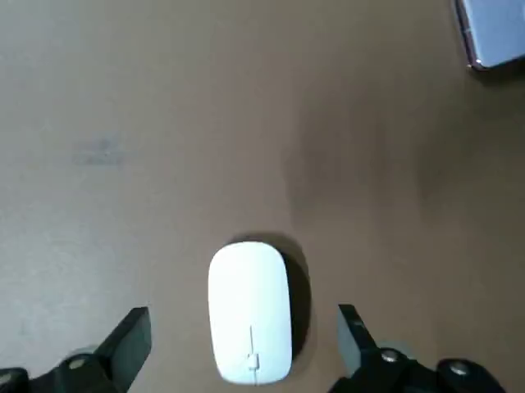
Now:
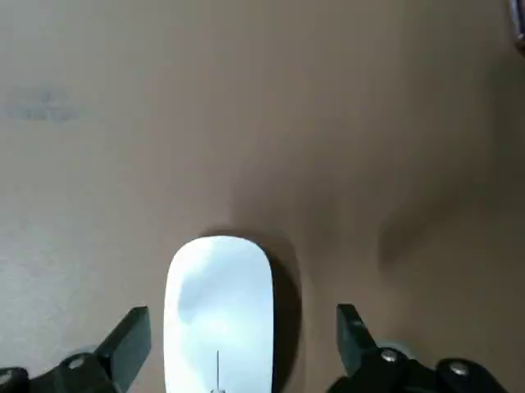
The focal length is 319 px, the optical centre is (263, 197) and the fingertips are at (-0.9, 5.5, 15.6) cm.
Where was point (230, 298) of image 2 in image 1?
[254, 290]
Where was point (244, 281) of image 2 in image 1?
[265, 277]
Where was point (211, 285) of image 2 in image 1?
[241, 280]
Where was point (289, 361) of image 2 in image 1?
[302, 338]
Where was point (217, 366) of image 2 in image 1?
[250, 339]
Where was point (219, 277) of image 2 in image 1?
[247, 274]
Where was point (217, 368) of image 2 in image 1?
[250, 340]
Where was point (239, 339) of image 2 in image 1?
[263, 321]
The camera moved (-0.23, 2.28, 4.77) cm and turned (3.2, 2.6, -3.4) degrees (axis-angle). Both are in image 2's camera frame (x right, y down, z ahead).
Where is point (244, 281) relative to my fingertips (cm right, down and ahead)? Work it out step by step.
In image 1: (265, 277)
Lens distortion: small
Without the rotation = (265, 277) rotated by (-3.2, -2.6, 3.4) degrees = (245, 296)
Parallax in y = 296 - 281 = 15 px
Pixels from centre = 296 - 197 = 99 px
Depth = (focal length × move down - pixels from centre × move ahead) / parallax = (319 × 2.28 - 99 × 4.77) / 15 = (727.32 - 472.23) / 15 = 255.09 / 15 = 17.0 cm
Right of the camera = (x - centre x) × depth / focal length = (244 - 263) × 17.0 / 319 = -1.0 cm
Down from the camera = (y - centre y) × depth / focal length = (281 - 197) × 17.0 / 319 = 4.5 cm
Offset = (right, down, depth) - fingertips = (-1.0, 4.5, 17.0) - (-0.9, 5.5, 15.6) = (-0.1, -1.0, 1.4) cm
Would closing now pinch that exact spot? no
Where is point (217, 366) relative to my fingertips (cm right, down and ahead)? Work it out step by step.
In image 1: (250, 339)
Lens distortion: small
Without the rotation = (250, 339) rotated by (-3.2, -2.6, 3.4) degrees = (226, 360)
Parallax in x = 226 - 217 = 9 px, too small to triangulate
Estimated depth ≈ 16.4 cm
Right of the camera = (x - centre x) × depth / focal length = (217 - 263) × 16.4 / 319 = -2.4 cm
Down from the camera = (y - centre y) × depth / focal length = (366 - 197) × 16.4 / 319 = 8.7 cm
Offset = (right, down, depth) - fingertips = (-2.4, 8.7, 16.4) - (-0.9, 5.5, 15.6) = (-1.5, 3.2, 0.8) cm
Would closing now pinch that exact spot? no
